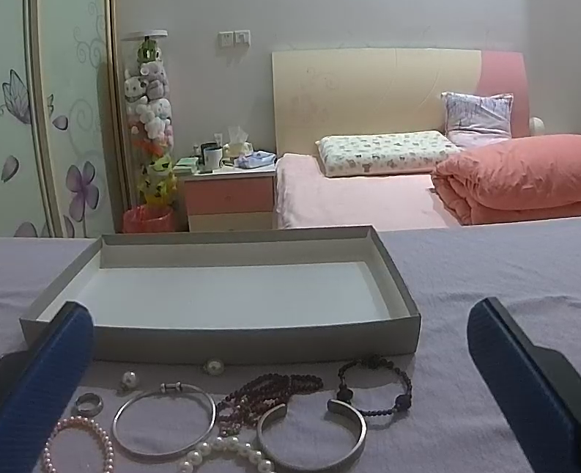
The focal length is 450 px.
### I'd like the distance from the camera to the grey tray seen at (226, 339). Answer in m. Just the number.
0.32

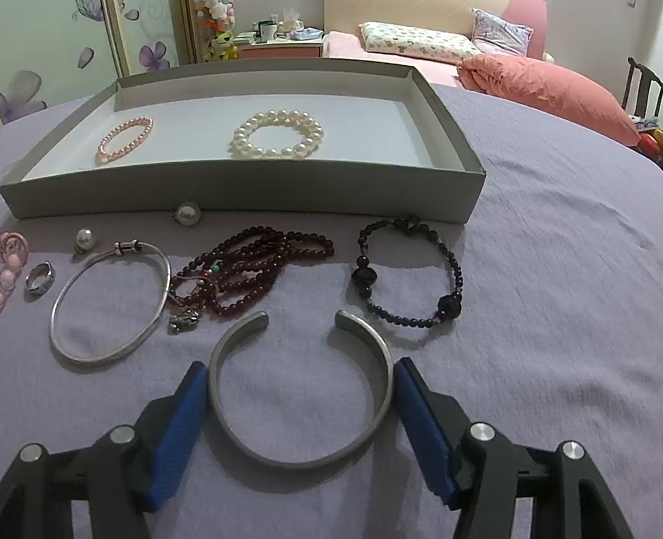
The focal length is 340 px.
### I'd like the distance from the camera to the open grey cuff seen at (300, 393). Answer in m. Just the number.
0.12

